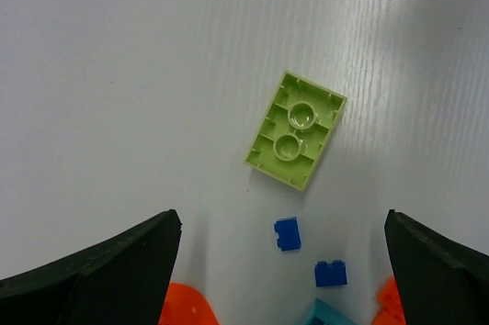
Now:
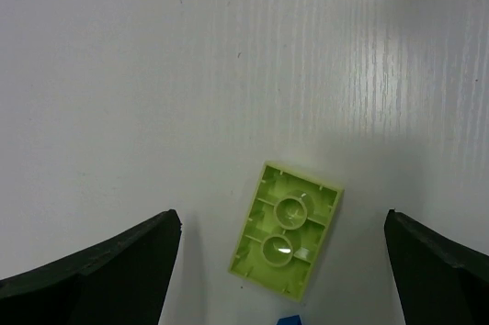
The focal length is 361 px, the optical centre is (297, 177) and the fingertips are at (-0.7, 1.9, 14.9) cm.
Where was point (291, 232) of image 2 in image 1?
[300, 133]
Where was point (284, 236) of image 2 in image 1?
[295, 135]
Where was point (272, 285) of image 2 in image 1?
[280, 176]
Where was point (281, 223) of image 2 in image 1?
[293, 124]
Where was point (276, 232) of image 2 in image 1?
[288, 132]
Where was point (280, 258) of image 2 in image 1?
[289, 155]
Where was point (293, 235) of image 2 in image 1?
[301, 137]
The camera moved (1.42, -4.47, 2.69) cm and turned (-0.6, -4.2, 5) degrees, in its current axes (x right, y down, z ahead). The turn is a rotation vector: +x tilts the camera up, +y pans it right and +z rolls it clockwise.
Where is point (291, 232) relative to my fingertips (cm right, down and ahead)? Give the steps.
Match in image 1: (300, 133)
Lens distortion: small
Without the rotation = (300, 133) rotated by (0.6, 4.2, -5) degrees = (322, 128)
Parallax in y = 128 − 232 = -104 px
Pixels from centre = 128 − 177 = -49 px
Depth = (focal length × move down − pixels from centre × move ahead) ÷ parallax = (361 × (-4.47) − (-49) × 2.69) ÷ (-104) = (-1613.67 − (-131.81)) ÷ (-104) = -1481.86 ÷ (-104) = 14.2 cm
Right of the camera = (x − centre x) × depth ÷ focal length = (291 − 297) × 14.2 ÷ 361 = -0.2 cm
Down from the camera = (y − centre y) × depth ÷ focal length = (232 − 177) × 14.2 ÷ 361 = 2.2 cm
From the fingertips = (right, down, depth) − fingertips = (-0.2, 2.2, 14.2) − (-0.7, 1.9, 14.9) = (0.5, 0.3, -0.7) cm
Between the fingers? yes
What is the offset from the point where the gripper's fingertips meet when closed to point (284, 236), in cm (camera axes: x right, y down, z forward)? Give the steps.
Match in image 1: (295, 135)
Lens distortion: small
Without the rotation = (295, 135) rotated by (0.6, 4.2, -5) degrees = (318, 130)
Parallax in y = 130 − 236 = -106 px
Pixels from centre = 130 − 177 = -47 px
Depth = (focal length × move down − pixels from centre × move ahead) ÷ parallax = (361 × (-4.47) − (-47) × 2.69) ÷ (-106) = (-1613.67 − (-126.43)) ÷ (-106) = -1487.24 ÷ (-106) = 14.0 cm
Right of the camera = (x − centre x) × depth ÷ focal length = (284 − 297) × 14.0 ÷ 361 = -0.5 cm
Down from the camera = (y − centre y) × depth ÷ focal length = (236 − 177) × 14.0 ÷ 361 = 2.3 cm
From the fingertips = (right, down, depth) − fingertips = (-0.5, 2.3, 14.0) − (-0.7, 1.9, 14.9) = (0.2, 0.4, -0.9) cm
Between the fingers? yes
